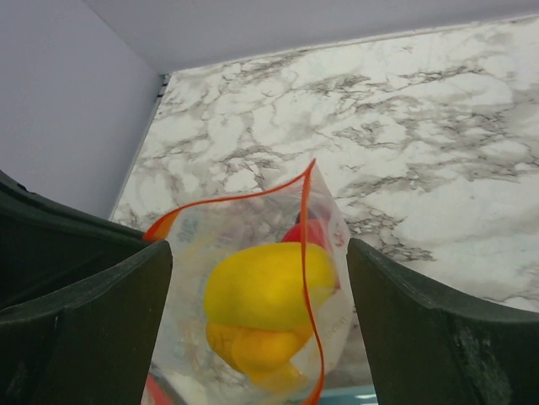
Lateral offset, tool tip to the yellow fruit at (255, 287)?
Left by 0.2 inches
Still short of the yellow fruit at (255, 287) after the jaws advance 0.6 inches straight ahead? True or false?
True
